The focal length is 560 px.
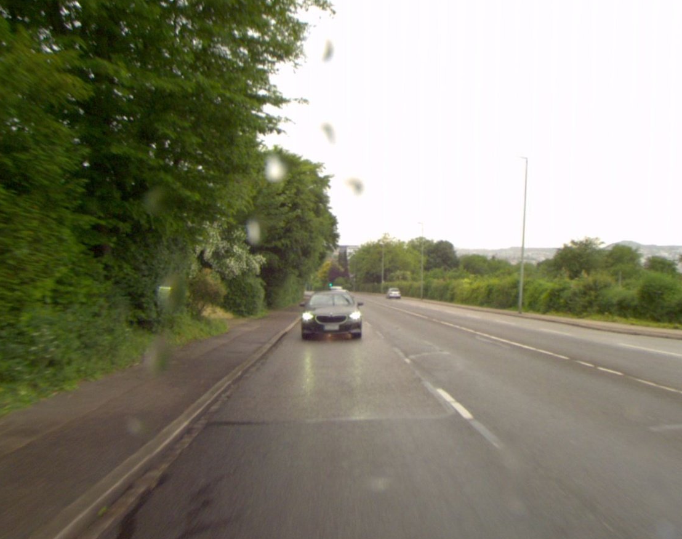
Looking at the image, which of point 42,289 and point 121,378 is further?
point 121,378

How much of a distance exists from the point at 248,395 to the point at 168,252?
17.6 ft

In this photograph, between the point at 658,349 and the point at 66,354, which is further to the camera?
the point at 658,349

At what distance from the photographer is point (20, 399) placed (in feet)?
22.4

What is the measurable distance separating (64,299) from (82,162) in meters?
2.10

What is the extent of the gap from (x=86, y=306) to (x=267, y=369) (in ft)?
12.7

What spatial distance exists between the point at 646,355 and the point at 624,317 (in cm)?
1467

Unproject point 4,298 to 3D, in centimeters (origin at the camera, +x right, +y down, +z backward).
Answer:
(-400, 36, -660)

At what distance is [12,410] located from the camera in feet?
21.4

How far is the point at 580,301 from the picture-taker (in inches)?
1199

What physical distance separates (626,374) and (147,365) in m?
8.53

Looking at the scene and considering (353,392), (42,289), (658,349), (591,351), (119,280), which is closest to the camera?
(42,289)

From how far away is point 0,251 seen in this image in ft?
21.0

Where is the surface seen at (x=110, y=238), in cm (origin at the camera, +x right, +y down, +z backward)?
(-440, -57, -1065)

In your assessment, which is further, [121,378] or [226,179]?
[226,179]

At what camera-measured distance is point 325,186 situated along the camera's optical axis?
2141 inches

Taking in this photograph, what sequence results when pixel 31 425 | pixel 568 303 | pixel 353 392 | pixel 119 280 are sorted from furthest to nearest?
pixel 568 303 → pixel 119 280 → pixel 353 392 → pixel 31 425

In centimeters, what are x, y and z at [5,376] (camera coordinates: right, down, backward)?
(-394, 127, -649)

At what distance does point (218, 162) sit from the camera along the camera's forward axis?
37.1 feet

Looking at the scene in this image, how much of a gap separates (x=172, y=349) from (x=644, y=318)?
20.2m

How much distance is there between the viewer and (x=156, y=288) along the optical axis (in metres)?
12.0

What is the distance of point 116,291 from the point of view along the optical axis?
11.2m

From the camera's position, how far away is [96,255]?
1148 centimetres
